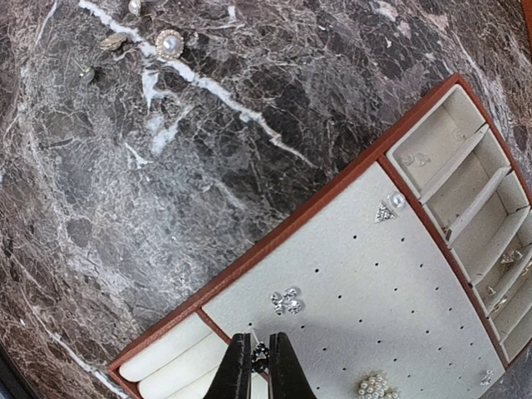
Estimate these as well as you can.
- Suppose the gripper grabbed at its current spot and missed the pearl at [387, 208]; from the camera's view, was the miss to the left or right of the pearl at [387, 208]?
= left
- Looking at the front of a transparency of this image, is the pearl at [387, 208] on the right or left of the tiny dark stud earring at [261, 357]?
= right
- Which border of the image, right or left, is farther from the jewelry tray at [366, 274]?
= left
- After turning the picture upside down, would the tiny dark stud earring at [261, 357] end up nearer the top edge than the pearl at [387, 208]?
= yes
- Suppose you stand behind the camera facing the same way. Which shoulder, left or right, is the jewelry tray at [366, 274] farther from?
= left
